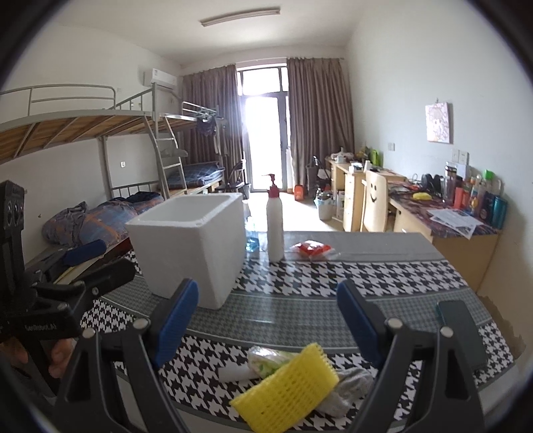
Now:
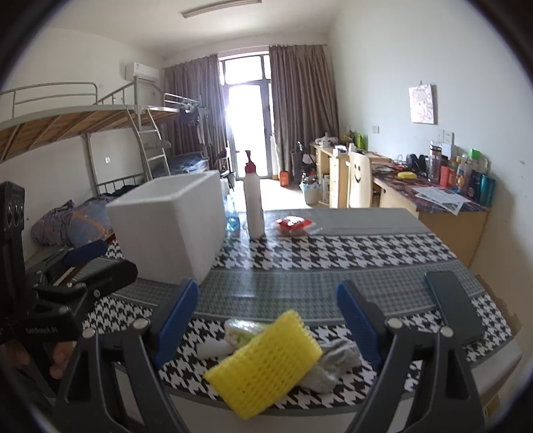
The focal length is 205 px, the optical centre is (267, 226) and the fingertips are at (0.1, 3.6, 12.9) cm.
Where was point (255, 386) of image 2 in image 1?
[278, 412]
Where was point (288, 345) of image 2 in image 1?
[310, 375]
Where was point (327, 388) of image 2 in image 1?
[341, 412]
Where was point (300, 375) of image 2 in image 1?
[318, 401]
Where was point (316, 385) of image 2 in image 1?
[331, 410]
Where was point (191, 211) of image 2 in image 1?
[215, 236]
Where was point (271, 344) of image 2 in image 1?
[295, 374]
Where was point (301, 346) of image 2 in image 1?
[321, 375]
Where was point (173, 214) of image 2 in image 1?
[198, 240]
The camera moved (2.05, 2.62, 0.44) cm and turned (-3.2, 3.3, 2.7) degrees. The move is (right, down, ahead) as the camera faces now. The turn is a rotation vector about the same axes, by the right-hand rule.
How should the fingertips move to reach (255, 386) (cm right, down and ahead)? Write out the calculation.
In image 1: (278, 412)
Lens distortion: too large to triangulate
Depth ≈ 13.9 cm
Right of the camera ≈ -1.0 cm
Down from the camera ≈ 14.1 cm
From the fingertips = (right, down, depth) − fingertips = (-1.0, 14.1, 13.9) − (0.1, 3.6, 12.9) = (-1.1, 10.5, 1.0) cm
Between the fingers? no
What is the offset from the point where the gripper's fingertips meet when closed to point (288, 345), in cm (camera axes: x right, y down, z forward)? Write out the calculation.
In image 1: (310, 375)
Lens distortion: too large to triangulate
Depth ≈ 16.8 cm
Right of the camera ≈ 2.0 cm
Down from the camera ≈ 11.2 cm
From the fingertips = (right, down, depth) − fingertips = (2.0, 11.2, 16.8) − (0.1, 3.6, 12.9) = (1.9, 7.6, 3.9) cm
Between the fingers? no
